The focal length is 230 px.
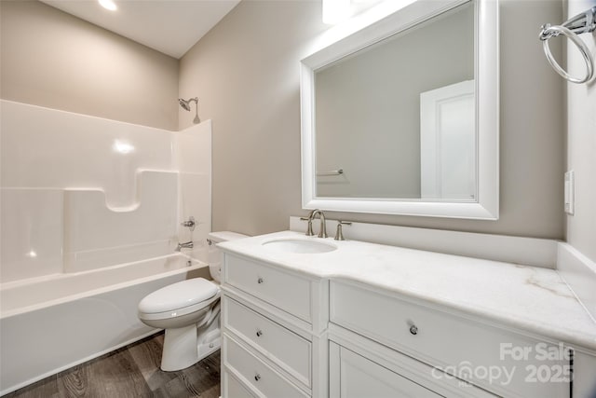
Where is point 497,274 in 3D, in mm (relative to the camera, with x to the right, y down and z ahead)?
(594, 224, 691)

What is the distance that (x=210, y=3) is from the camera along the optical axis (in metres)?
1.90

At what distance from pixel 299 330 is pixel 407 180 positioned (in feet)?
2.57

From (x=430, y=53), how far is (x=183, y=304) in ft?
6.04

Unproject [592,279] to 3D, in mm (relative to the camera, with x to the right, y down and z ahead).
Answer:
(596, 162, 470)

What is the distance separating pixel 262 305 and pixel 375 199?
72 centimetres

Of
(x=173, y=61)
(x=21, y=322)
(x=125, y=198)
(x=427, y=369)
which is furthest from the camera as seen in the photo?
(x=173, y=61)

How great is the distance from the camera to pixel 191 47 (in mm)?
2506

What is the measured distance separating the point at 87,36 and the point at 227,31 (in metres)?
1.32

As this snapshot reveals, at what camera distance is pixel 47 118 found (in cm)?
191

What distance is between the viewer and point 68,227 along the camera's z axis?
6.42 feet

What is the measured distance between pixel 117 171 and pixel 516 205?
2909 mm

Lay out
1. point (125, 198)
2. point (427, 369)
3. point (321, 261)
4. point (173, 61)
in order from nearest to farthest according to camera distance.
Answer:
point (427, 369), point (321, 261), point (125, 198), point (173, 61)

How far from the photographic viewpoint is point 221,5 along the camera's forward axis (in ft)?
6.31

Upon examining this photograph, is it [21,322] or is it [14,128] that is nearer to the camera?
[21,322]

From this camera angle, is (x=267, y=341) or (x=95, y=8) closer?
(x=267, y=341)

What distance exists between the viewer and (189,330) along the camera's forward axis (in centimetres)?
158

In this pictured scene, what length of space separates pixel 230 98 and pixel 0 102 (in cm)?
166

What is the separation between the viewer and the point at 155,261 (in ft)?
7.82

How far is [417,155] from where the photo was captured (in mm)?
1044

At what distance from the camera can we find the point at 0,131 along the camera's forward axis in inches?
68.1

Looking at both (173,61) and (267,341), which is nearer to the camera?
(267,341)

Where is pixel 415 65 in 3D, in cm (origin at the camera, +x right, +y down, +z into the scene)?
(53, -60, 104)
